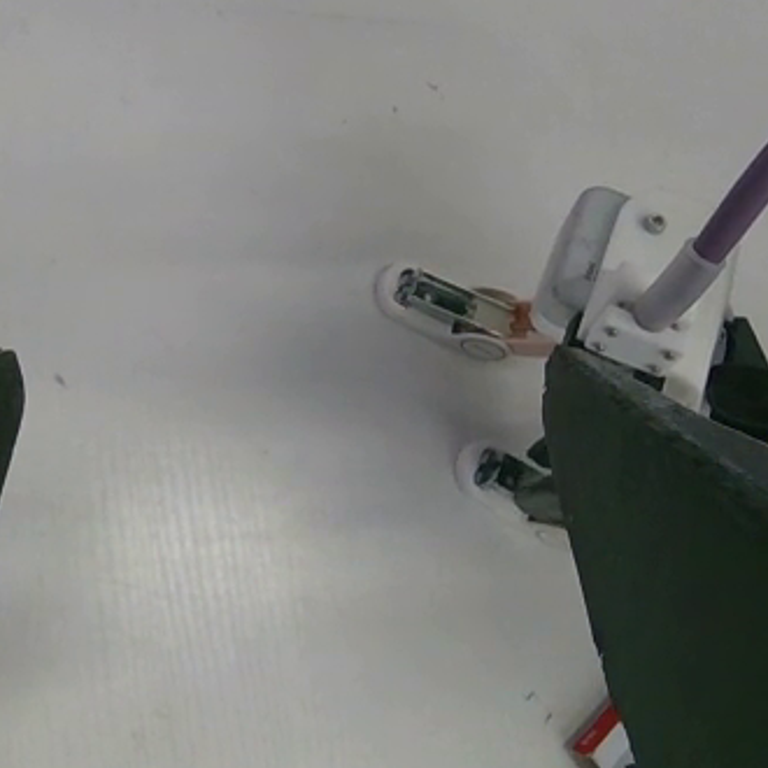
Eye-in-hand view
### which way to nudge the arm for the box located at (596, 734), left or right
My answer: right.

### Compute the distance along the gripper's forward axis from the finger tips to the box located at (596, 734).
About 0.4 in, forward only.

